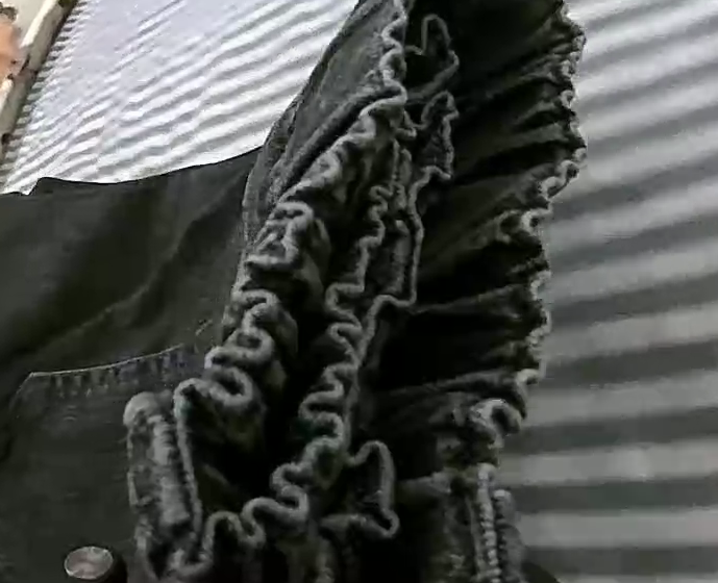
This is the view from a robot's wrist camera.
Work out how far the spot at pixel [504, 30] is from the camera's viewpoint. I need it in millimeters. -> The spot at pixel [504, 30] is at a depth of 112 millimeters.
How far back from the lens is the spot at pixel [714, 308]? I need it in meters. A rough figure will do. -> The z-distance from the camera to the spot at pixel [714, 308] is 0.15 meters.
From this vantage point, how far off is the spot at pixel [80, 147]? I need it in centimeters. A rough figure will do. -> The distance from the camera to the spot at pixel [80, 147] is 49 centimeters.
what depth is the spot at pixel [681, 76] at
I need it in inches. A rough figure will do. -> The spot at pixel [681, 76] appears at a camera distance of 7 inches.
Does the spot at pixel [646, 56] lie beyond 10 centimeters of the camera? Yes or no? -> yes
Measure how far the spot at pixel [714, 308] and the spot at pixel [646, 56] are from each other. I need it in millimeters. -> In the real scene, the spot at pixel [714, 308] and the spot at pixel [646, 56] are separated by 93 millimeters, point to point.
